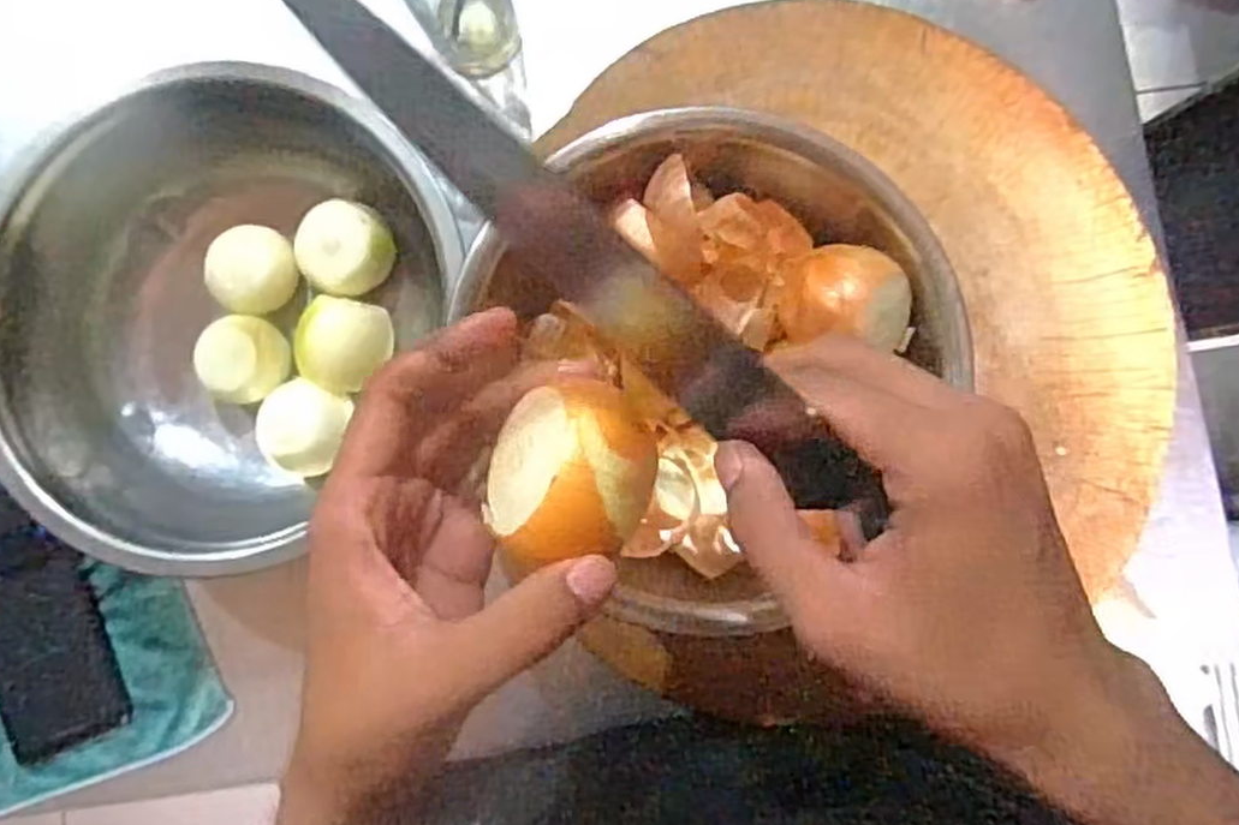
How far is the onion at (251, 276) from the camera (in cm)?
59.5
